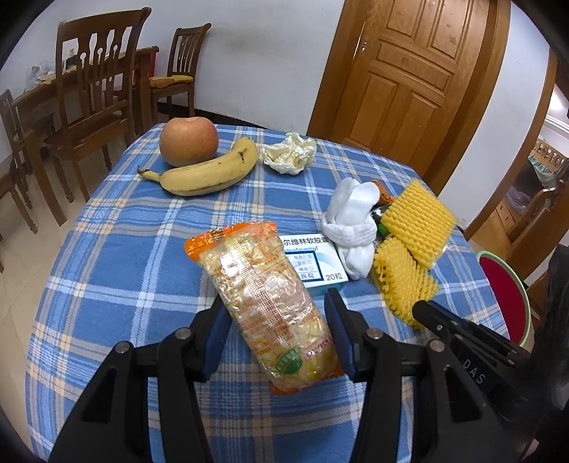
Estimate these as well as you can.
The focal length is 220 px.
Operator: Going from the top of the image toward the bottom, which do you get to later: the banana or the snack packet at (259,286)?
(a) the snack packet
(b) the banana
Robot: a
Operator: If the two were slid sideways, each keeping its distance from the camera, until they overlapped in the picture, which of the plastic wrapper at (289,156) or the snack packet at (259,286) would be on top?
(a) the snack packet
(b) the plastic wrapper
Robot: a
